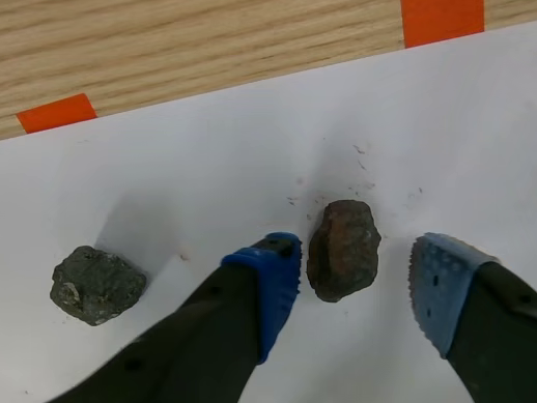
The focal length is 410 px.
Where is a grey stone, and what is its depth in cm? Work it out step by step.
Pixel: (95, 285)
Endpoints: (57, 265), (133, 305)
Size in pixels = sqrt((133 - 57)**2 + (305 - 265)**2) = 86 px
Real size ~ 2.4 cm
Depth = focal length * real size / size in pixels = 410 * 2.4 / 86 = 11.4 cm
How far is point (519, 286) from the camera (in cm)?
9.9
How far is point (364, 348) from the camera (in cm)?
14.4
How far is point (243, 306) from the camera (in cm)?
10.4
